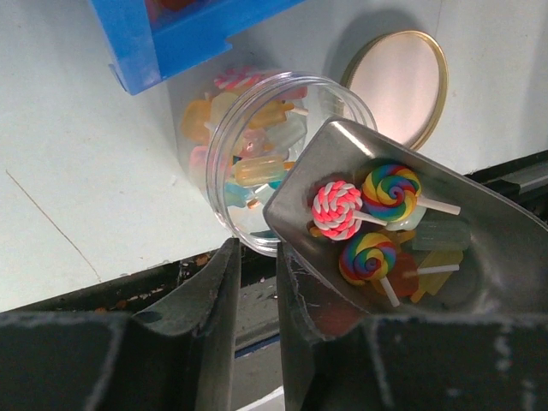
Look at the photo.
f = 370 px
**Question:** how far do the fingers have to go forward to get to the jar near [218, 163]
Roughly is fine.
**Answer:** About 3 cm.

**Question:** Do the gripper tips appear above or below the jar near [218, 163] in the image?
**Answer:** Below.

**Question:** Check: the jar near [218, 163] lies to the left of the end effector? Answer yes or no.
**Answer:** Yes.

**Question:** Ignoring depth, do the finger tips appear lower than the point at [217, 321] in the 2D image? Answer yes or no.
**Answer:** No.

